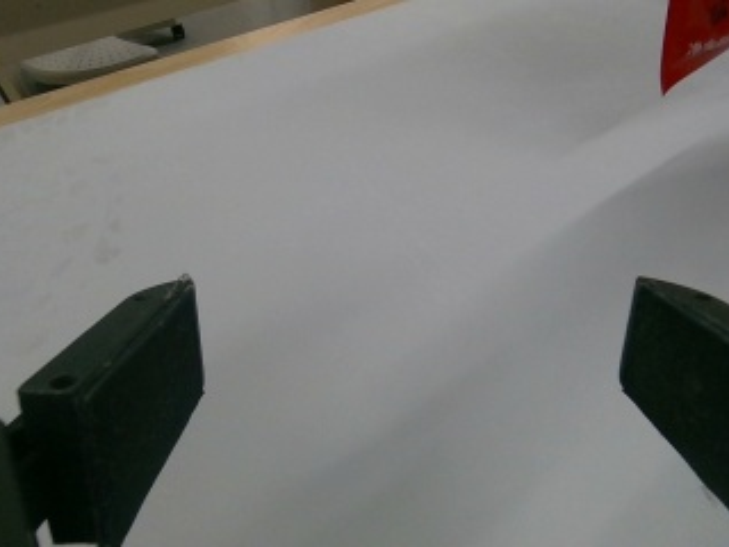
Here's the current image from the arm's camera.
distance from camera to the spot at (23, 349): 207 millimeters.
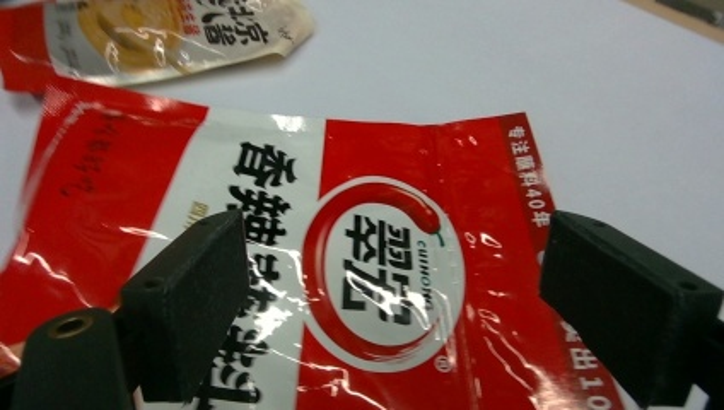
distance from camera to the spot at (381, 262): 145 millimeters.
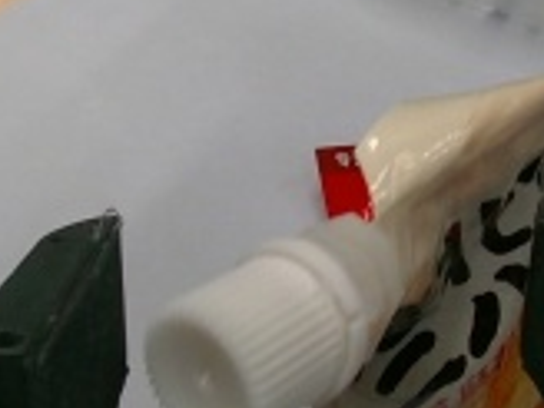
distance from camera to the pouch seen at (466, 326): 121 millimeters.
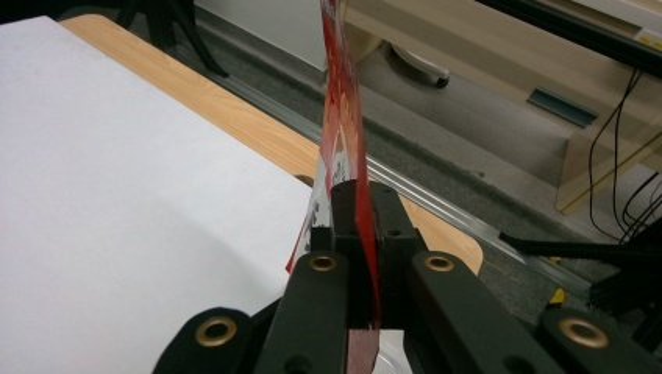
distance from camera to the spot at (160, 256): 345 millimeters.
